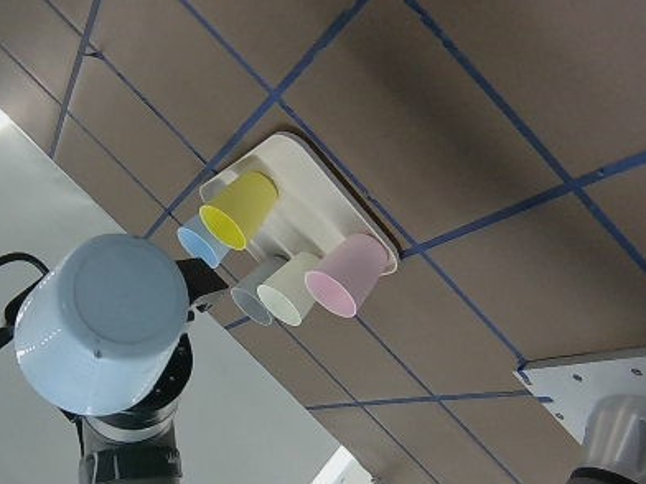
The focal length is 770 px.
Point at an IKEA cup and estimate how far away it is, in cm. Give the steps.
Location: (346, 274)
Endpoints: (322, 306), (371, 235)
Apparent size = √((371 − 322)² + (306 − 235)²) = 86 px
Actual size ≈ 10.3 cm
Depth = focal length × actual size ÷ apparent size = 770 × 10.3 ÷ 86 = 92.2 cm
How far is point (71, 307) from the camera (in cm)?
38.9
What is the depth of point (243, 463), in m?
2.576
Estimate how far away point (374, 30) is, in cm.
67.4
